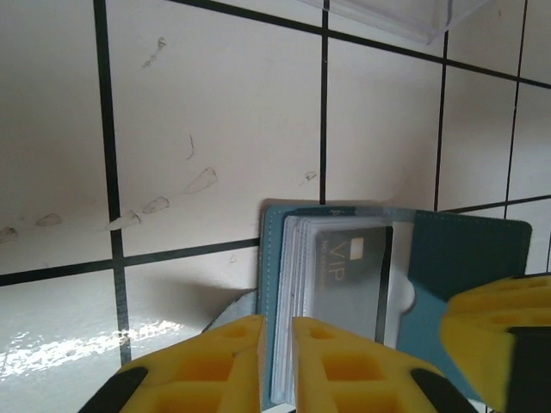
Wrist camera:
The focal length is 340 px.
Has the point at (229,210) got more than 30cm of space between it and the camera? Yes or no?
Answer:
No
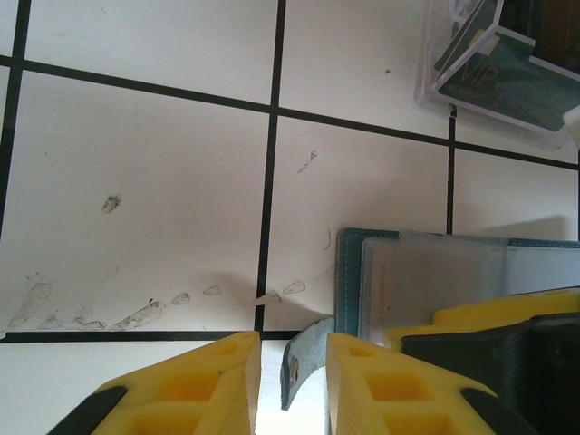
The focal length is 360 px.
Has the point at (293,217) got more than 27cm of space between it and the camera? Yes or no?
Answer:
No
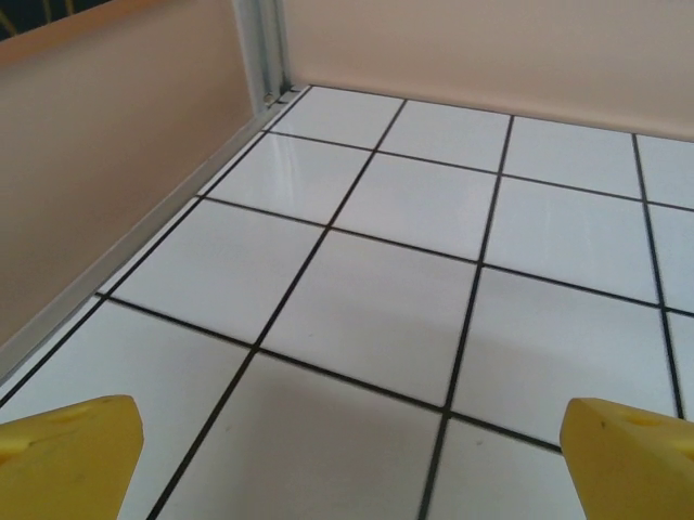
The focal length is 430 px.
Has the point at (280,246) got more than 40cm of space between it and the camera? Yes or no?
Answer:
No
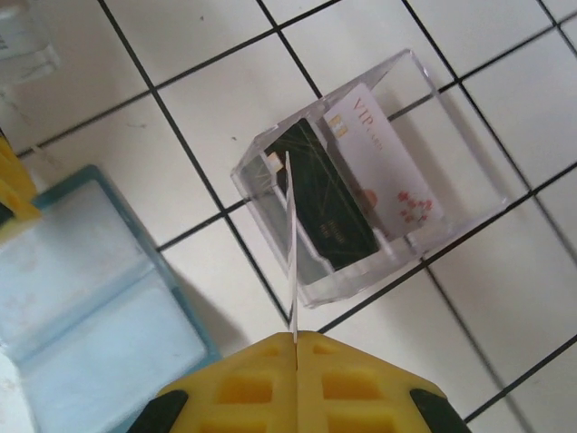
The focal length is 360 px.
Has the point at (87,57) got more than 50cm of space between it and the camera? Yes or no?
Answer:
No
